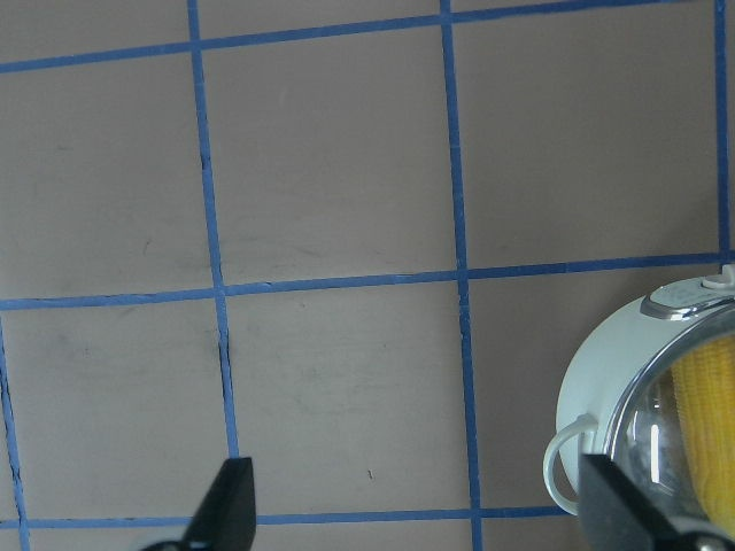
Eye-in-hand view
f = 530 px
Input: Where does the pot at <586, 392> sit laterally compared with the fingertips?
a: 16.1 centimetres right b: 16.1 centimetres left
Output: a
Input: Tell me the distance from the viewpoint to the pot at <586, 392>.
a: 65.4 centimetres b: 42.7 centimetres c: 153.9 centimetres d: 100.3 centimetres
Output: b
